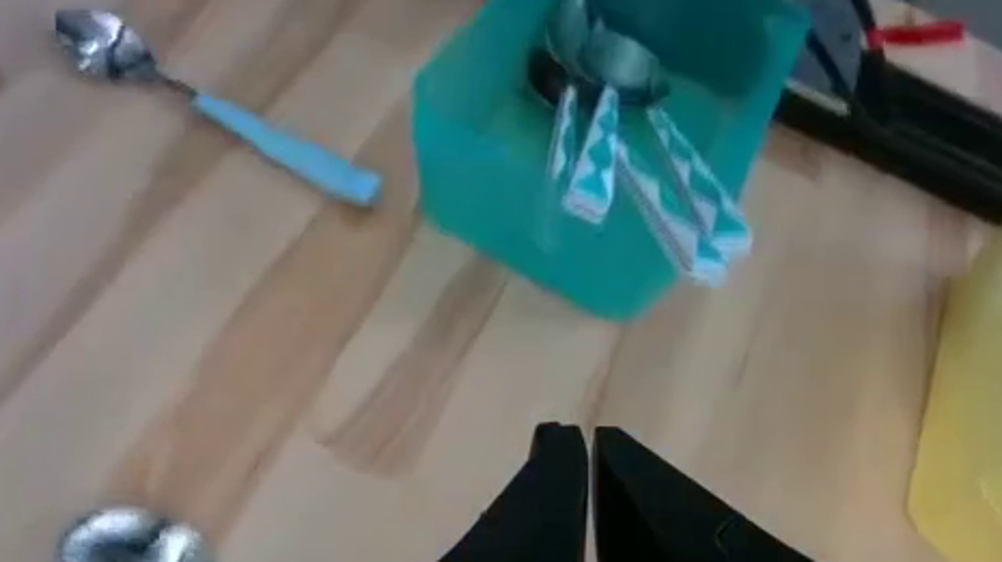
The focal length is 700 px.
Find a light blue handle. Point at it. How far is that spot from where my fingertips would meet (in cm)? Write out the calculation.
Where the fingertips would meet: pixel (603, 462), depth ~ 10.9 cm
Light blue handle: pixel (350, 184), depth ~ 29.3 cm
Forward = object depth - fingertip depth = 29.3 - 10.9 = 18.4 cm
Right of the fingertips ~ -8.8 cm
Down from the fingertips ~ -8.5 cm
Total distance = sqrt(forward**2 + right**2 + down**2) = sqrt(18.4**2 + (-8.8)**2 + (-8.5)**2) = 22.1 cm
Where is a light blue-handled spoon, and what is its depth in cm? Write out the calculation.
Location: (110, 54)
Edge pixels: (55, 22), (381, 185)
Apparent size = sqrt((381 - 55)**2 + (185 - 22)**2) = 364 px
Actual size ~ 15.5 cm
Depth = focal length * actual size / apparent size = 700 * 15.5 / 364 = 29.8 cm
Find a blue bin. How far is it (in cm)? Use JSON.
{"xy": [718, 22], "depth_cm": 36.6}
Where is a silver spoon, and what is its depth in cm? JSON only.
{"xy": [134, 556], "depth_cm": 21.5}
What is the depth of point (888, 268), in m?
0.364
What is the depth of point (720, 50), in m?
0.375
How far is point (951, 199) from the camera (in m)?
0.399
